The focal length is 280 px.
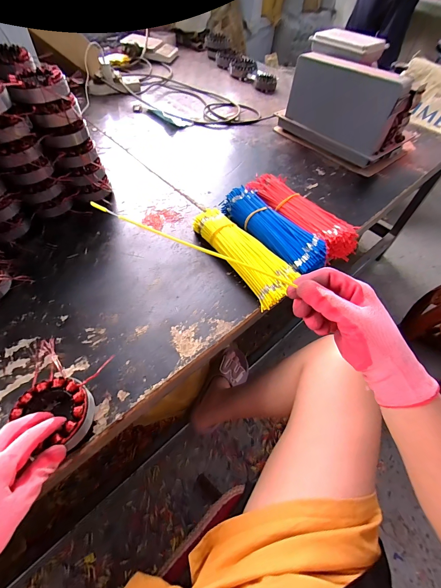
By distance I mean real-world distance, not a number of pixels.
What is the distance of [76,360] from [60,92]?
44.1 centimetres

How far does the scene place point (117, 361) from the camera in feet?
1.349

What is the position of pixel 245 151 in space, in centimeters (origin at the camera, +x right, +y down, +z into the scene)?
(7.1, -40.7, 80.3)

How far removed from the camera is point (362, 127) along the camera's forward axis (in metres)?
0.709

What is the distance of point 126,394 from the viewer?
0.380 m

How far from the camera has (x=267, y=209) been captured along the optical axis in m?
0.565

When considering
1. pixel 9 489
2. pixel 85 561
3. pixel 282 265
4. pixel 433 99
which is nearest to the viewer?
pixel 9 489

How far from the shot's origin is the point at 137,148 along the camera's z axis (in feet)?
2.508

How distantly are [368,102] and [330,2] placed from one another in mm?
2062

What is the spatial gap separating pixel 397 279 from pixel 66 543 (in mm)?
1511

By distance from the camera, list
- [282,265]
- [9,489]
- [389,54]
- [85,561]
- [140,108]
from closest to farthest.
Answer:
[9,489]
[282,265]
[85,561]
[140,108]
[389,54]

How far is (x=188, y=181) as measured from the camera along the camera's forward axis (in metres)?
0.694

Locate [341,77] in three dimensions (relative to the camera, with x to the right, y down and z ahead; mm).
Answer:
(294, -525, 682)

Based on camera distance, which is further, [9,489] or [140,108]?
[140,108]

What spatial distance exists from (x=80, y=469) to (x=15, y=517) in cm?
63.7

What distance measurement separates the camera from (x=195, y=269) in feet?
1.724

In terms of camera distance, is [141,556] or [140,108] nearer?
[141,556]

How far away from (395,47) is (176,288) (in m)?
2.300

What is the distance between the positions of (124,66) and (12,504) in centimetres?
141.5

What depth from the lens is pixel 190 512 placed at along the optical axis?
2.466 feet

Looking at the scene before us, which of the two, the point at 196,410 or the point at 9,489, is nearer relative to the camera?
the point at 9,489

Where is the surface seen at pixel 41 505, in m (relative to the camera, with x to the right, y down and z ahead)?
(-0.456, 0.539, 0.717)

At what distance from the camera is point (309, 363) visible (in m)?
0.470
